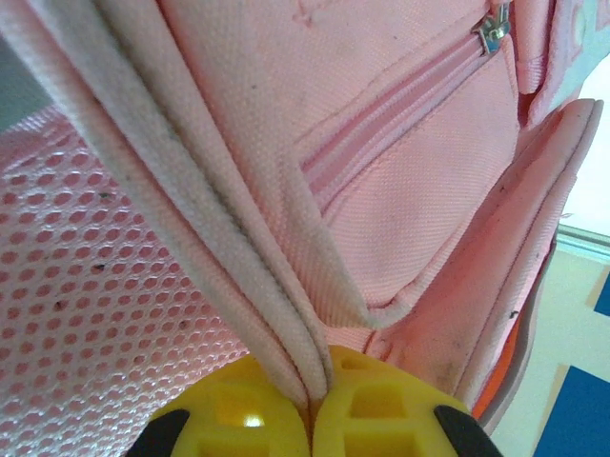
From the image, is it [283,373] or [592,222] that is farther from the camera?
[592,222]

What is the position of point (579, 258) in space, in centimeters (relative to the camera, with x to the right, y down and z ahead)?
(53.6, 6.0, 72.7)

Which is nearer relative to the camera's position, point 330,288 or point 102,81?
point 102,81

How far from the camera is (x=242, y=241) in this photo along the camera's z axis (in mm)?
65

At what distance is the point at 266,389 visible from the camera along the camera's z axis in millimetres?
71

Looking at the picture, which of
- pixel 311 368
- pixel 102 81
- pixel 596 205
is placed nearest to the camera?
pixel 102 81

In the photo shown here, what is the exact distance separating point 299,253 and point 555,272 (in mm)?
823

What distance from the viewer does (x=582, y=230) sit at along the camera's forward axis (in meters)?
0.72

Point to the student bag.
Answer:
[410, 219]

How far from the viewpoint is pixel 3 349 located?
0.246 ft

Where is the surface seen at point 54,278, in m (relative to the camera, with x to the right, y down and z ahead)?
(-0.053, 0.011, 0.078)

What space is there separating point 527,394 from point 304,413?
0.75 meters

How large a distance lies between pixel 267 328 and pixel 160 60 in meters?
0.05

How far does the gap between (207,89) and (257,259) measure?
30 millimetres

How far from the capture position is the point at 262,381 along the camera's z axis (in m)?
0.07

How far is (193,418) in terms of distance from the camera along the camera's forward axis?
6.1cm

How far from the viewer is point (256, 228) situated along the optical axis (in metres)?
0.07

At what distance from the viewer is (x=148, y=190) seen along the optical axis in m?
0.06
